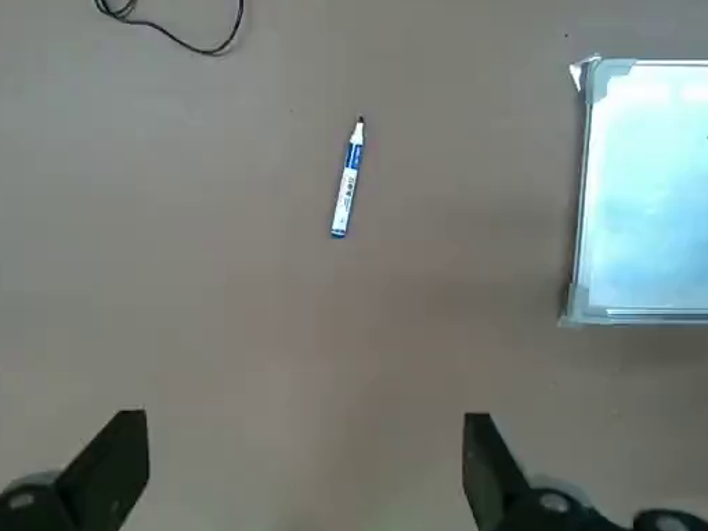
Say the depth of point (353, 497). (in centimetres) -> about 69 cm
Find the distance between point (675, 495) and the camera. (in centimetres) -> about 70 cm
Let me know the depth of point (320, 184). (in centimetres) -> about 61 cm
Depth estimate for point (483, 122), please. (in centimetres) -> about 60 cm
